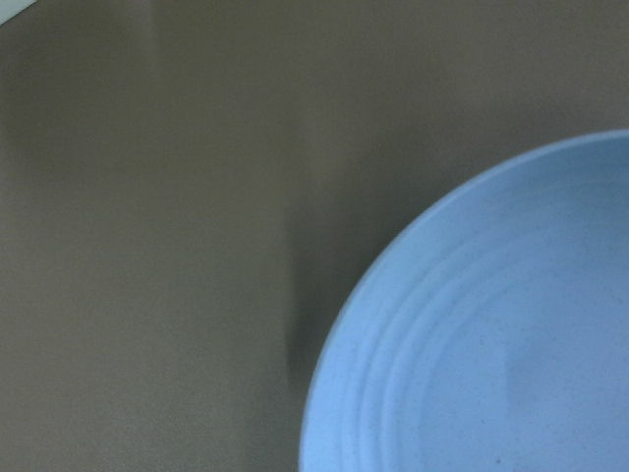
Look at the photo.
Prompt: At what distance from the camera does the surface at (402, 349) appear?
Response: 17.2 cm or so.

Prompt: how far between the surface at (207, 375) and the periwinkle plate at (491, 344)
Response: roughly 11.2 cm

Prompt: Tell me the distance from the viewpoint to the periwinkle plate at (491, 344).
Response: Roughly 17.5 cm from the viewpoint.

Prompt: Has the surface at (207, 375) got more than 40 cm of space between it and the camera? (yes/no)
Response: No.

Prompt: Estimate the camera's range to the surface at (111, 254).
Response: It's roughly 18.4 cm from the lens.

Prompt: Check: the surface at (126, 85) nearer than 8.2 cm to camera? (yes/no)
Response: No.

